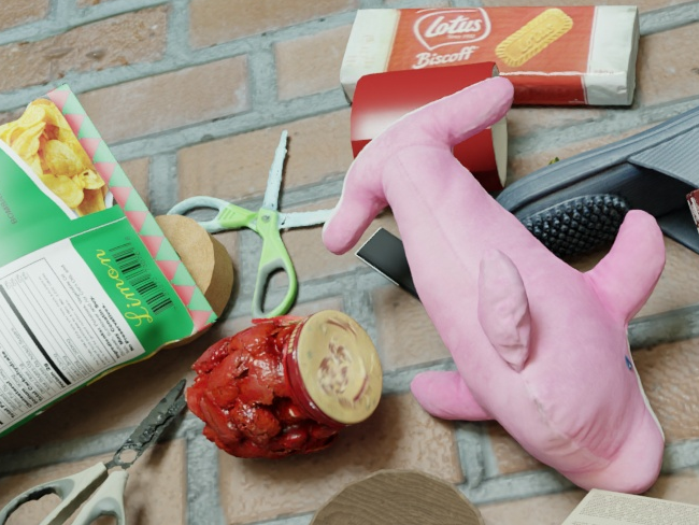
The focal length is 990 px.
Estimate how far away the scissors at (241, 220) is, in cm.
73.0
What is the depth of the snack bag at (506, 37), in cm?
75.1
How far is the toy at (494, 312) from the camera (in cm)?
56.2
